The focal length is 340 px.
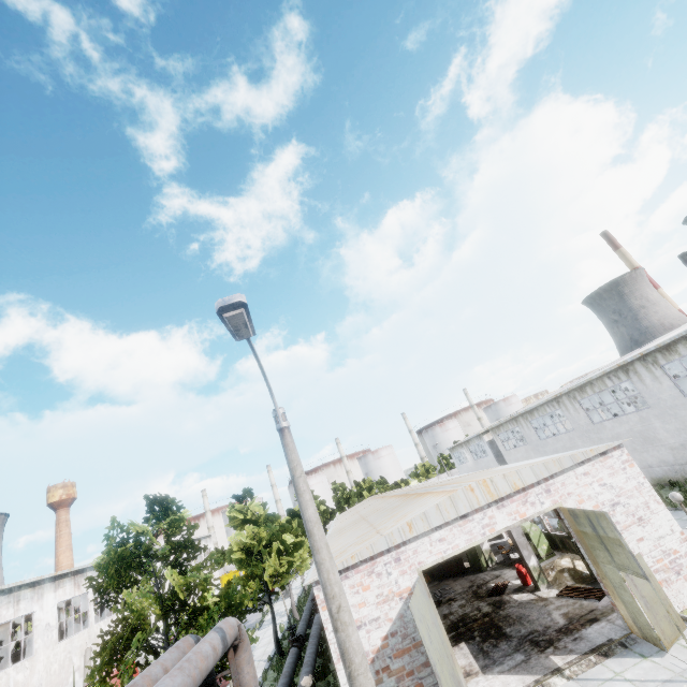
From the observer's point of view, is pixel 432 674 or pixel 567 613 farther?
pixel 567 613

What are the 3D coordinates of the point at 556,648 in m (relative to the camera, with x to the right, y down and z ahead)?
(7.18, 10.29, 11.57)

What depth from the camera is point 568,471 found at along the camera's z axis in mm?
12805

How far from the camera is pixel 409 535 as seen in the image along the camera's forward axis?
1173 centimetres

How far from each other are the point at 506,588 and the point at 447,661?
10267 millimetres

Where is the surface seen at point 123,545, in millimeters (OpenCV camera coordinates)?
(-6785, 6254, 10617)

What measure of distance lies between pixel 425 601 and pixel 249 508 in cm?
1653

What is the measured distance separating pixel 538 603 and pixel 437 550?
7.36 metres

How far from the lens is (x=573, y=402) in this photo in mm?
28422

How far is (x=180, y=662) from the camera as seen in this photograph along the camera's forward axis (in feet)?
21.4

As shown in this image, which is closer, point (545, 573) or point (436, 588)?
point (545, 573)

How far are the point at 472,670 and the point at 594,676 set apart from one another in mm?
4067

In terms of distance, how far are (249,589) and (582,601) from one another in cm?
1848

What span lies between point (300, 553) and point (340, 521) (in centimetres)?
792

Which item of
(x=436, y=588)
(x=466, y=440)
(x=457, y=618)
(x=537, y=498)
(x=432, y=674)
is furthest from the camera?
(x=466, y=440)

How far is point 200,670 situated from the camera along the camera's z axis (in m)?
6.61

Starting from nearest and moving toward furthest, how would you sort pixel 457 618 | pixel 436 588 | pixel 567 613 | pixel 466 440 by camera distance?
pixel 567 613 → pixel 457 618 → pixel 436 588 → pixel 466 440

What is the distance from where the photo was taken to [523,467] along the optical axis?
13.3 m

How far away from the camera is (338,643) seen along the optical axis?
213 inches

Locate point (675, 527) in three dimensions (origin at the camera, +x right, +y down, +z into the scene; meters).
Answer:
(11.65, 6.46, 12.05)

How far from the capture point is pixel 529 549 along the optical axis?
16.5m

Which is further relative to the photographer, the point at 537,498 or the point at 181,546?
the point at 537,498

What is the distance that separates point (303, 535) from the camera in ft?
100
